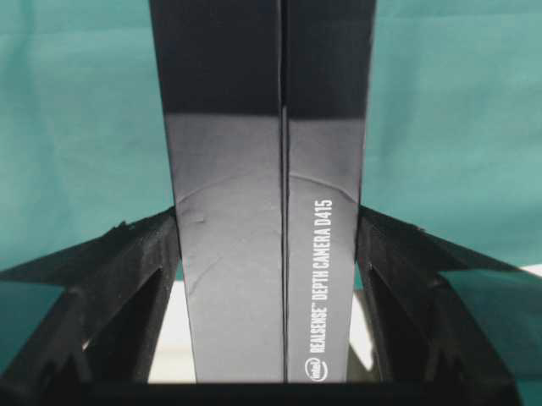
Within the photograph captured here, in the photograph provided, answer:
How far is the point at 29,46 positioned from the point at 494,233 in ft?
1.34

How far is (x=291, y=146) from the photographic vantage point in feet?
0.49

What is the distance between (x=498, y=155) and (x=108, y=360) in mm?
393

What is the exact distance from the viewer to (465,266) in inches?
4.34

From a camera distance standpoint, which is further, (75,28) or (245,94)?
(75,28)

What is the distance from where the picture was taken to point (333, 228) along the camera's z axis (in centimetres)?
16.2

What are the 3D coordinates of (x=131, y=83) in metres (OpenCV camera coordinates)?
(-0.097, -0.086, 0.398)

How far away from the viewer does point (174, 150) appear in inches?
6.00

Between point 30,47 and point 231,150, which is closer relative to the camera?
point 231,150

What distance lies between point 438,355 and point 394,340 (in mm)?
30

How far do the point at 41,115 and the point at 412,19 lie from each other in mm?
282

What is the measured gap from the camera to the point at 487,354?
0.288 feet

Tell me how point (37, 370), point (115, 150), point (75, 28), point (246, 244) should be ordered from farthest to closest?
1. point (115, 150)
2. point (75, 28)
3. point (246, 244)
4. point (37, 370)

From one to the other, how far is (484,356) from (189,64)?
0.10 m

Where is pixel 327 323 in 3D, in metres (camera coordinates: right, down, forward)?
(0.021, 0.041, 0.176)

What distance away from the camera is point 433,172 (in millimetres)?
445

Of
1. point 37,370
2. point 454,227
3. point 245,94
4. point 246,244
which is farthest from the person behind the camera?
point 454,227

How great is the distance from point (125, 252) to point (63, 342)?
0.106ft

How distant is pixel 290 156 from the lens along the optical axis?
15.2cm

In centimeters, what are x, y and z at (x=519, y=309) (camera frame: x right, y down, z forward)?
(4.4, 1.9, 9.2)

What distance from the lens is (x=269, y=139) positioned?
0.15 m

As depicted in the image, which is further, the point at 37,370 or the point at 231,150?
the point at 231,150

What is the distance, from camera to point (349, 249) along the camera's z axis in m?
0.16
